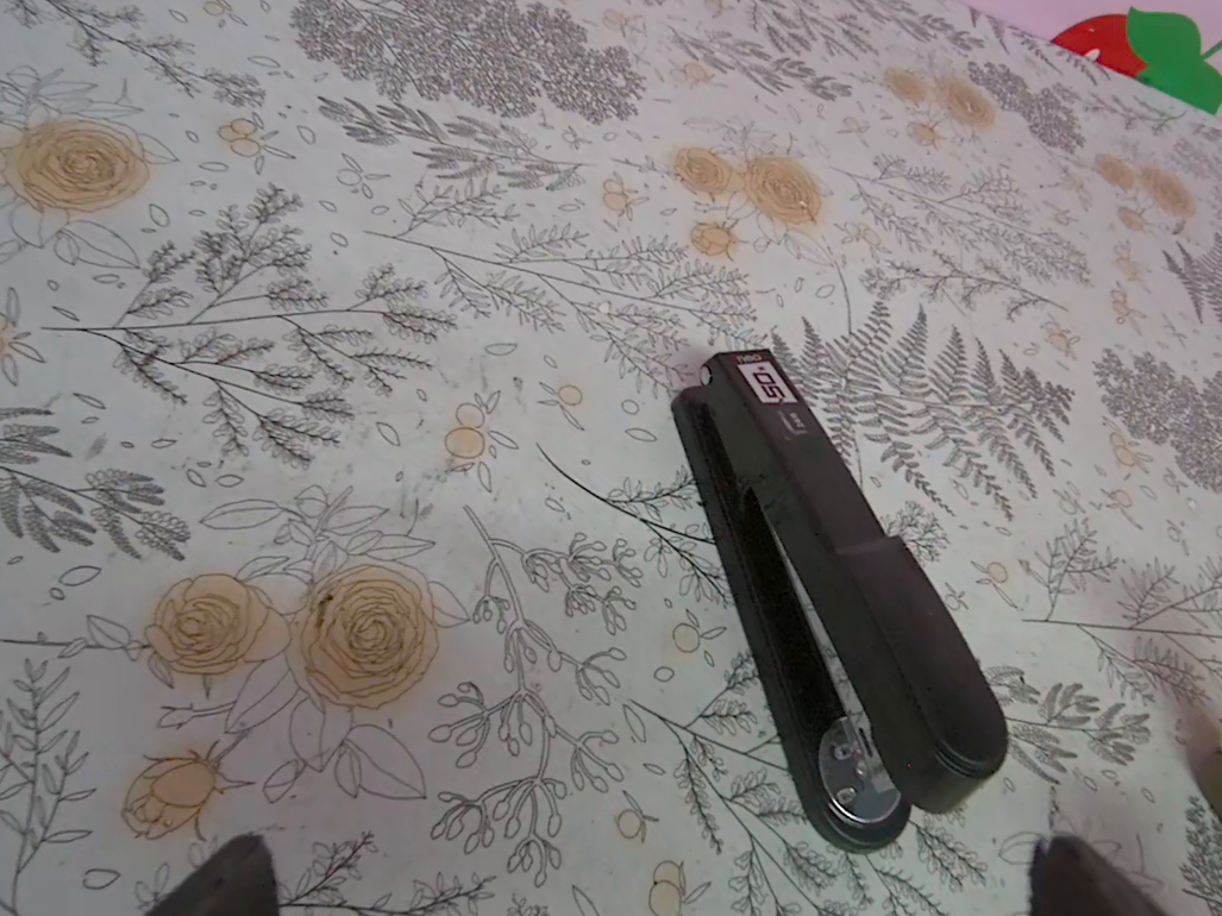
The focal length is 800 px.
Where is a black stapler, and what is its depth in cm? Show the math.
Pixel: (838, 600)
Edge pixels: (754, 349), (920, 810)
Apparent size = √((920 - 754)² + (810 - 349)²) = 490 px
Physical size ≈ 14.2 cm
Depth = focal length × physical size / apparent size = 800 × 14.2 / 490 = 23.2 cm
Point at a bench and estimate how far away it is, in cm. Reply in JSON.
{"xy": [47, 415], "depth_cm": 23.0}
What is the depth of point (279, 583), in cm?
22.8
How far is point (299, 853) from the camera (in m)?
0.200
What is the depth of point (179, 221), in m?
0.274
